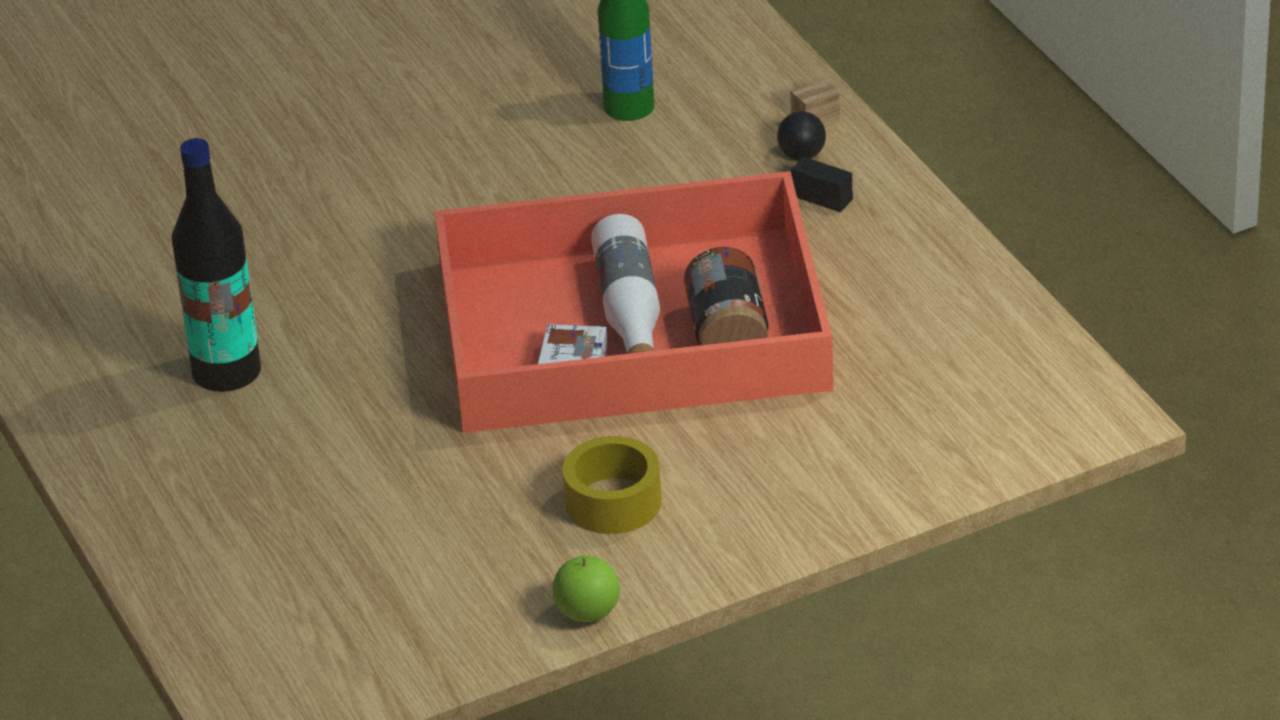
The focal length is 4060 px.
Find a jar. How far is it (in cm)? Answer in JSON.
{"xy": [725, 297], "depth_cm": 435.4}
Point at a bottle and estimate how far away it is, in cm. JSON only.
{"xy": [626, 280], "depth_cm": 441.8}
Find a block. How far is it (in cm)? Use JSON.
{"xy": [818, 101], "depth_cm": 470.0}
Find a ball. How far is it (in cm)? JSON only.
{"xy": [801, 135], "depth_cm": 464.1}
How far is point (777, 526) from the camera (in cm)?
418.6
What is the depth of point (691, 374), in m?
4.315
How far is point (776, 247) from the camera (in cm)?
454.9
